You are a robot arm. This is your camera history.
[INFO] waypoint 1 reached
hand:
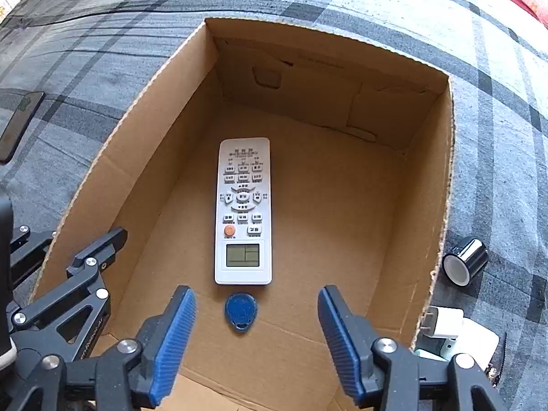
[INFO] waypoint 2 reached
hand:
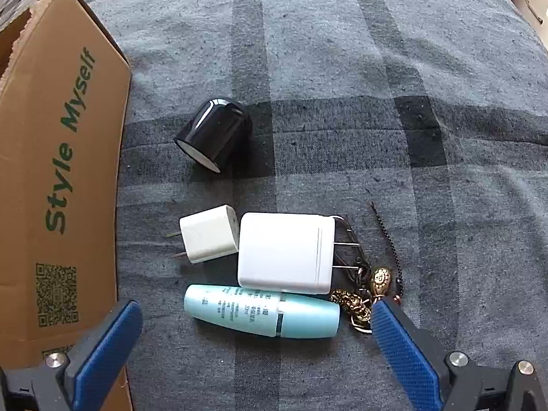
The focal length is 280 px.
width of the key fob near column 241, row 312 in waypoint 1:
2.7 cm
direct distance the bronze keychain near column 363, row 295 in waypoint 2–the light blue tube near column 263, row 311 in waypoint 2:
6.0 cm
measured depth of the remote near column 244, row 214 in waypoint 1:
23.3 cm
